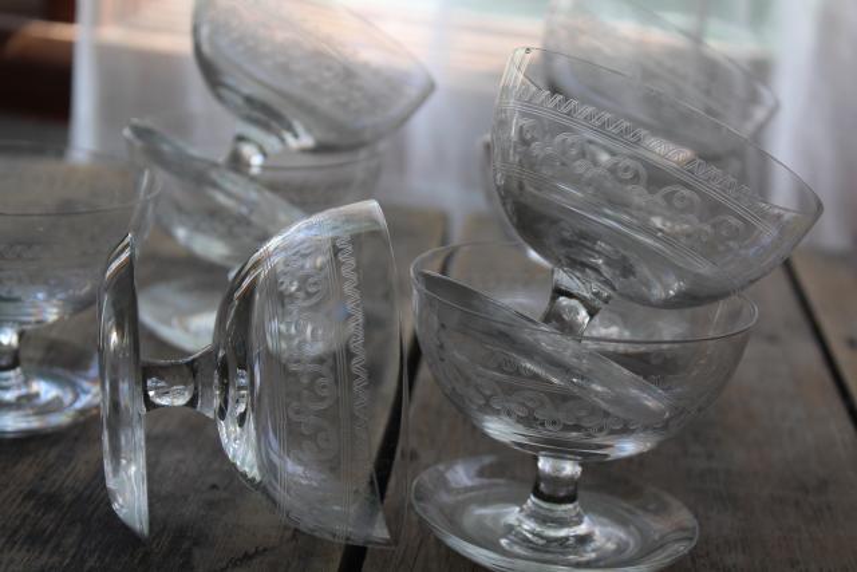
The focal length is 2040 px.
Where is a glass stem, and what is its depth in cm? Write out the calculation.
Location: (552, 512)
Edge pixels: (544, 551), (564, 458)
Size in the image = sqrt((564 - 544)^2 + (551 - 458)^2) = 95 px
Real size ≈ 2.6 cm
Distance from the camera = focal length * real size / size in the image = 2040 * 2.6 / 95 = 55.8 cm
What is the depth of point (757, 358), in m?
0.708
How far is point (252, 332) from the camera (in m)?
0.524
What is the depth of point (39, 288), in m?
0.586
